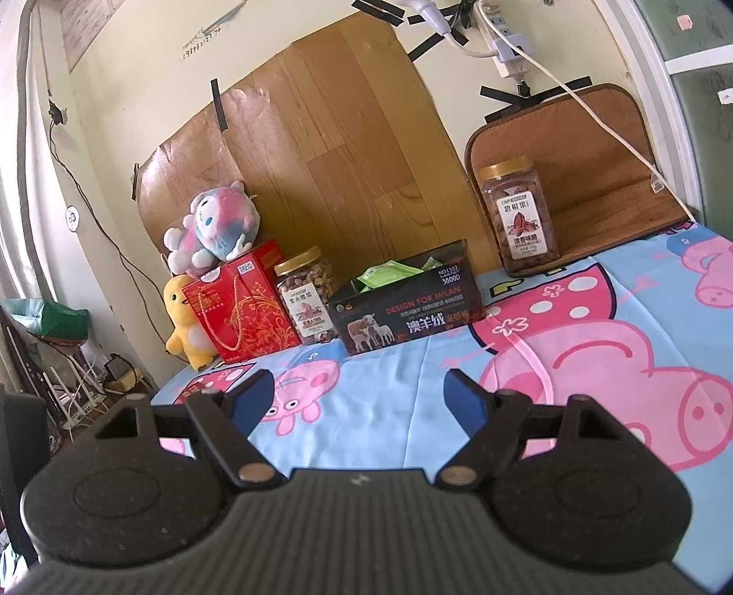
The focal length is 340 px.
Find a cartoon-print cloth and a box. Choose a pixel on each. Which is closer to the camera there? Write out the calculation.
Cartoon-print cloth: at (632, 325), depth ≈ 24.6 cm
Box: at (441, 298), depth ≈ 41.2 cm
Comparison: 24.6 < 41.2
Answer: cartoon-print cloth
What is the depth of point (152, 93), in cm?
63.1
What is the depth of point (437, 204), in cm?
59.2
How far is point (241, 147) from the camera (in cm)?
63.8
